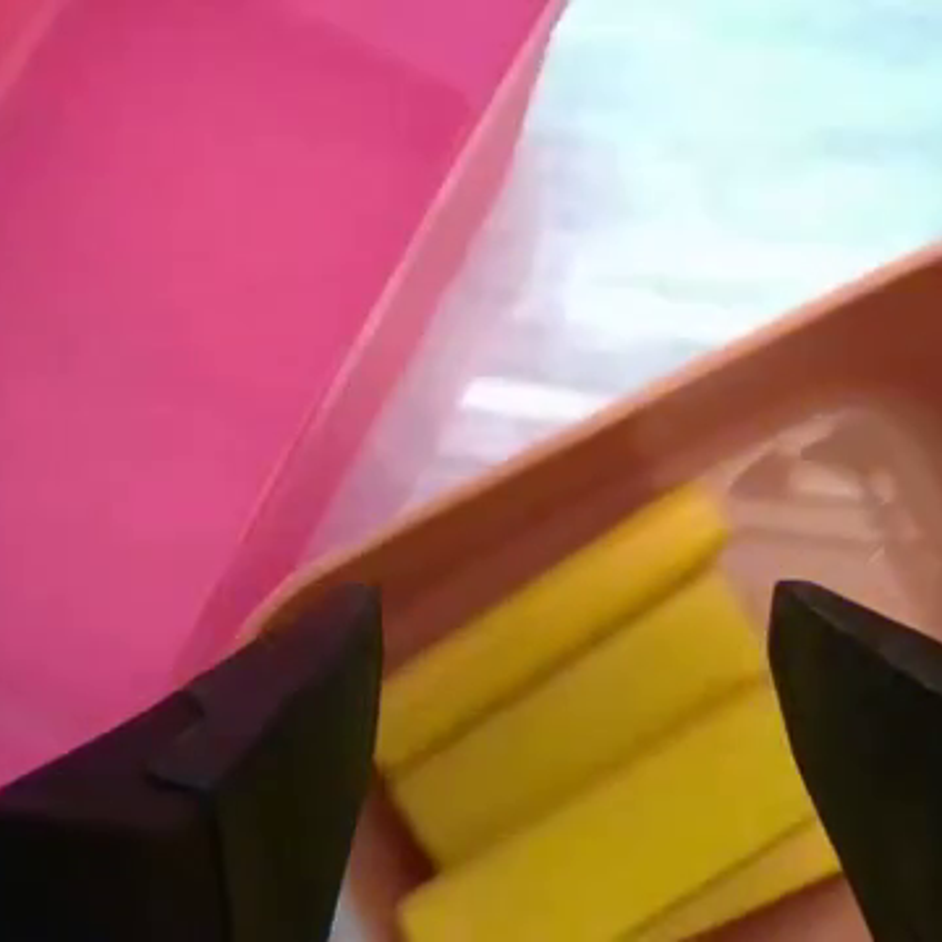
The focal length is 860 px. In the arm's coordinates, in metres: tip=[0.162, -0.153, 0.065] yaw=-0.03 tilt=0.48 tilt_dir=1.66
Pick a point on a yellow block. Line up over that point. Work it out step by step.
Yellow block: at (608, 579)
Spot straight below the gripper: (578, 606)
Gap right in the picture ≈ 0.006 m
Gap up in the picture ≈ 0.005 m
Picture right, in the arm's axes = (cos(yaw), sin(yaw)) = (cos(-0.03), sin(-0.03)) = (1.000, -0.030)
Picture up, in the arm's axes = (-sin(yaw), cos(yaw)) = (0.030, 1.000)
Move = gap right · picture right + gap up · picture up = 0.006 · (1.000, -0.030) + 0.005 · (0.030, 1.000) = (0.006, 0.005) m
Goal = tip + move = (0.162, -0.153) + (0.006, 0.005) = (0.168, -0.148) m
Distance to move = √(0.006² + 0.005²) = 0.008 m
Lined up before moving (within 0.02 m)? 0.008 < 0.02, so yes
